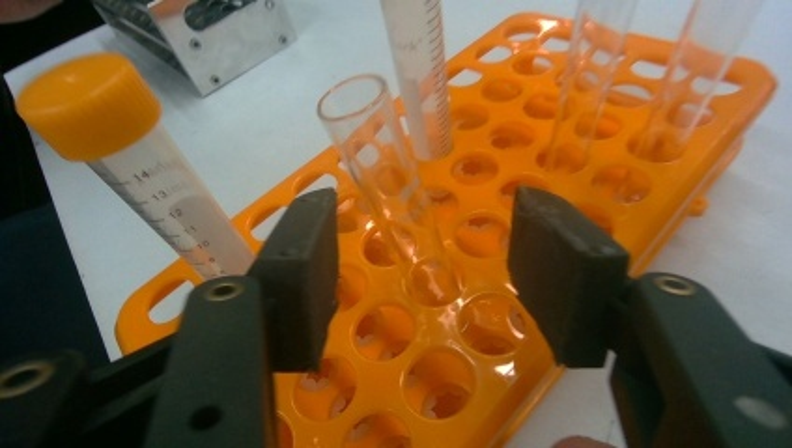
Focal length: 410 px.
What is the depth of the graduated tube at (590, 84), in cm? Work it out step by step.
Actual span: about 1.4 cm
Endpoints: (561, 78), (608, 89)
Span in the image = sqrt((608 - 561)^2 + (89 - 78)^2) = 48 px
Depth = focal length * actual span / span in the image = 410 * 1.4 / 48 = 12.0 cm
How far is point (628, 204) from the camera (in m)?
0.130
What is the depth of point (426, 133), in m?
0.148
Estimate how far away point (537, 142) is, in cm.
15.6
